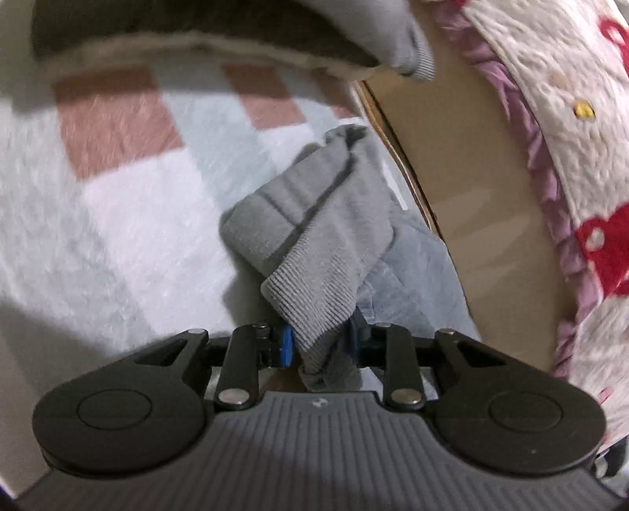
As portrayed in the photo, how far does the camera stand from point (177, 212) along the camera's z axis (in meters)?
0.139

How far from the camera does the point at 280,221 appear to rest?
6.09 inches

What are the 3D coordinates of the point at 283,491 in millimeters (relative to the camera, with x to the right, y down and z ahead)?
(-6, 41, 35)

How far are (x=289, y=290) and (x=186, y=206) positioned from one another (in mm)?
71

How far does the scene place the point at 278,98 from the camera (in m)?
0.234

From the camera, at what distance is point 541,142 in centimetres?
30.6

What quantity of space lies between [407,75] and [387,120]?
165 millimetres

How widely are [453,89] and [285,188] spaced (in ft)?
1.167

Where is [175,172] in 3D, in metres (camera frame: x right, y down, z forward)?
(-0.077, -0.039, 0.143)

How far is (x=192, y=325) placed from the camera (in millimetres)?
128

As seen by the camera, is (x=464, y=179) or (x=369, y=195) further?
(x=464, y=179)

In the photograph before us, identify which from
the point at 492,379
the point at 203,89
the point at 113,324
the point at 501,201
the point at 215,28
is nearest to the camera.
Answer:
the point at 492,379

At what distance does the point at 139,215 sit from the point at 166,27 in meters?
0.094

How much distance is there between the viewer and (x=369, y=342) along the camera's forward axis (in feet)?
0.339

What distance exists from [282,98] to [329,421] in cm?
25.2

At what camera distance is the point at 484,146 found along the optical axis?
0.372 meters

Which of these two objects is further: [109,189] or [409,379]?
[109,189]

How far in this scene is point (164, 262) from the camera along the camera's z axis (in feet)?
0.415

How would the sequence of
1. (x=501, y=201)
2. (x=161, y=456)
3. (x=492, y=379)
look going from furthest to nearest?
(x=501, y=201) > (x=492, y=379) > (x=161, y=456)

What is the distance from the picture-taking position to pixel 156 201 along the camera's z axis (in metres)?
0.131

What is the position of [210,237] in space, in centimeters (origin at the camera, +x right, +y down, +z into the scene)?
(-5.7, -0.4, 15.0)

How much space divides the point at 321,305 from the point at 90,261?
10.8cm

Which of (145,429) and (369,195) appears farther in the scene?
(369,195)
